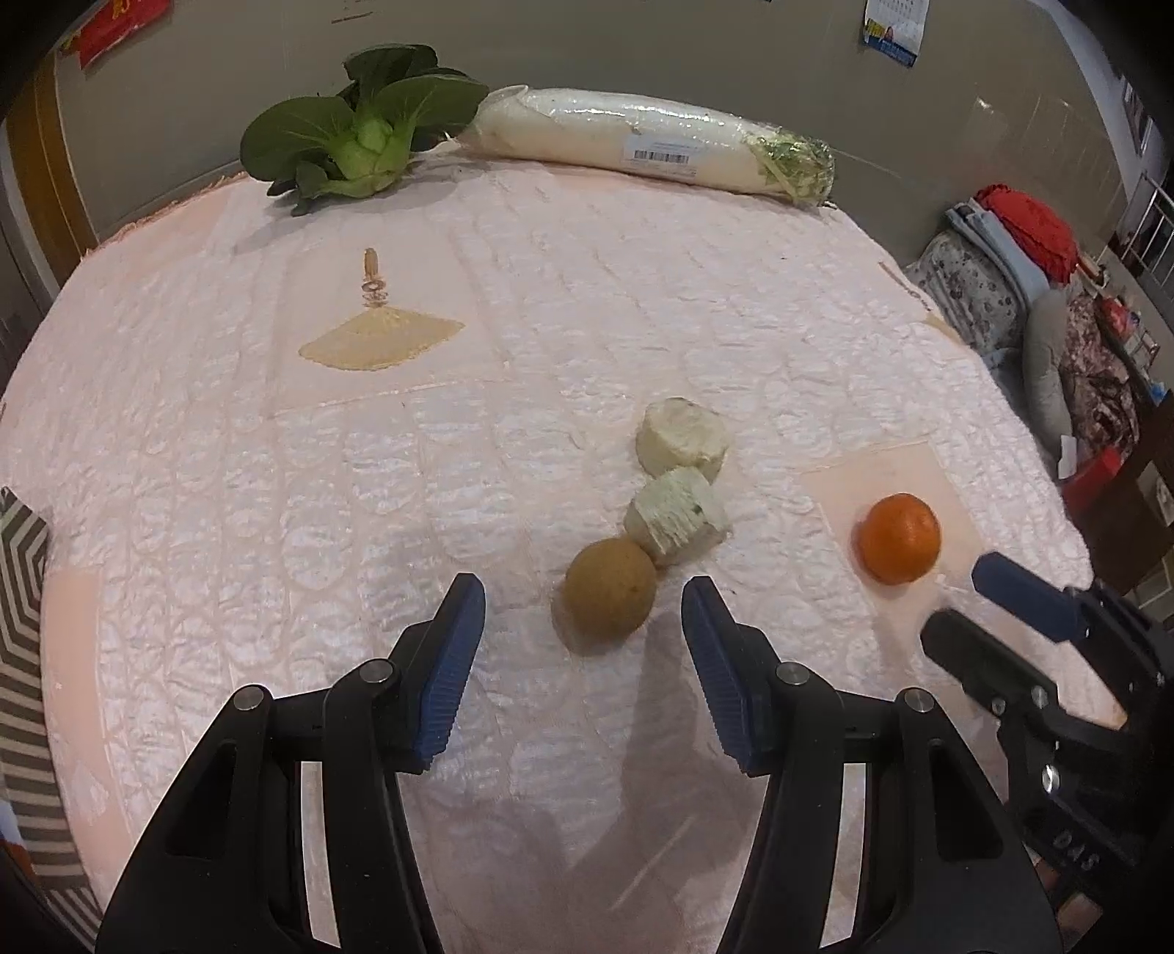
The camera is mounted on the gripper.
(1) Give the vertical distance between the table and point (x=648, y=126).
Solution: 5 cm
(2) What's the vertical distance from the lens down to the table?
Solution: 13 cm
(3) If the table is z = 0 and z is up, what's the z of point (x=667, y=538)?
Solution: 2 cm
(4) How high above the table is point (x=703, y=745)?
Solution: 0 cm
